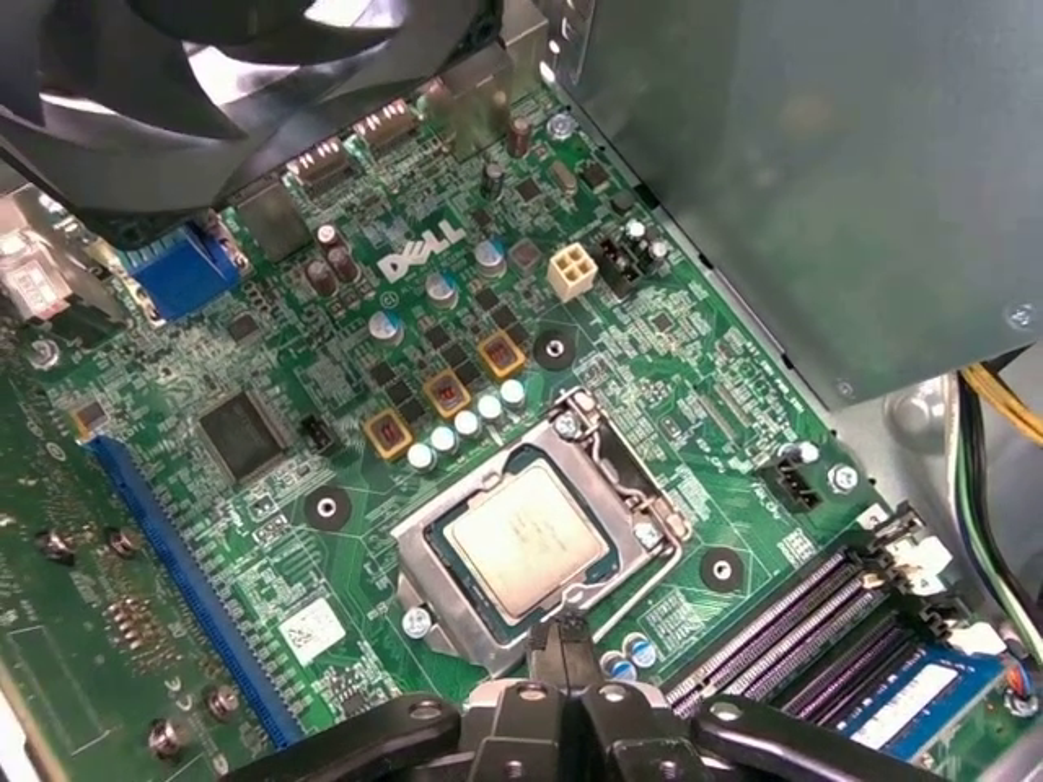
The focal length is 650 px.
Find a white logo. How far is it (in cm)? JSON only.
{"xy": [396, 264], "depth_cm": 18.7}
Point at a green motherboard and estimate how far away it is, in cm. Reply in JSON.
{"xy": [106, 655], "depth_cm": 11.3}
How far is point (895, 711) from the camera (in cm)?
14.9
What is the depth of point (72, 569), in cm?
12.0
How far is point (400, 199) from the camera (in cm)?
19.1
